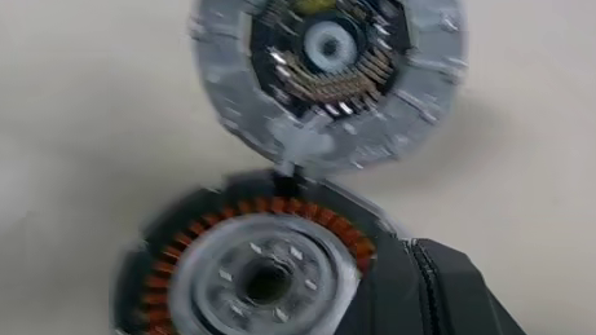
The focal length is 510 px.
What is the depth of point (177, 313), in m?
0.155
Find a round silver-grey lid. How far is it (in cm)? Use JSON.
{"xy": [327, 48], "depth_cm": 17.9}
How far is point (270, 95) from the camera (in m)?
0.180
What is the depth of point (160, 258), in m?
0.169
